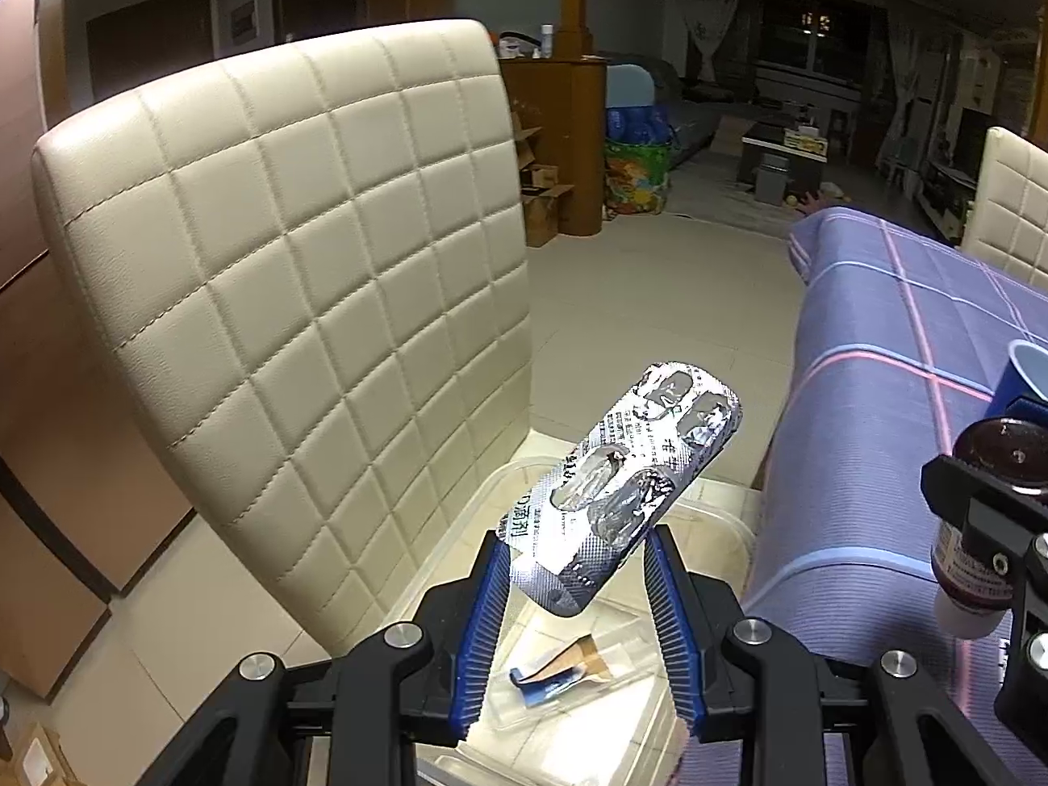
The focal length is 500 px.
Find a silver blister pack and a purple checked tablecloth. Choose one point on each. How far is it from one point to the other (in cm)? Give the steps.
Silver blister pack: pixel (624, 485), depth ≈ 10.9 cm
Purple checked tablecloth: pixel (860, 432), depth ≈ 23.8 cm
Gap in the image plane ≈ 14.4 cm
Depth gap = 23.8 - 10.9 = 12.9 cm
Total distance = sqrt(gap in the image plane^2 + depth gap^2) = sqrt(14.4^2 + 12.9^2) = 19.3 cm
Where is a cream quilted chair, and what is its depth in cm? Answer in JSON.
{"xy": [287, 286], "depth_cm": 25.5}
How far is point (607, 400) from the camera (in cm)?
139.9
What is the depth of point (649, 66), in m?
3.93
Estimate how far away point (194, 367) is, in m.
0.20
